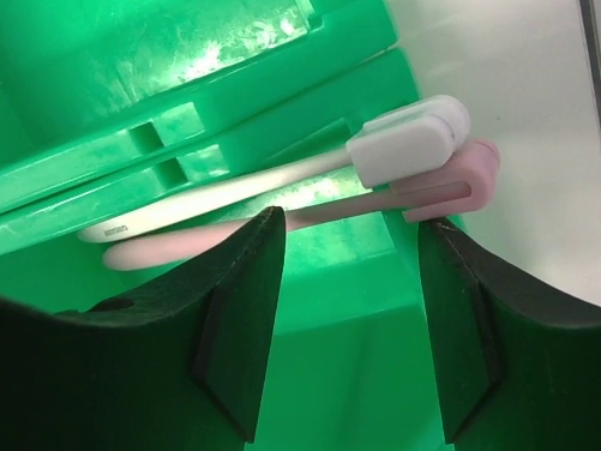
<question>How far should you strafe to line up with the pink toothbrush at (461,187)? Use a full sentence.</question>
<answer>In the left-right direction, the pink toothbrush at (461,187) is displaced from the claw by 2.9 cm to the right.</answer>
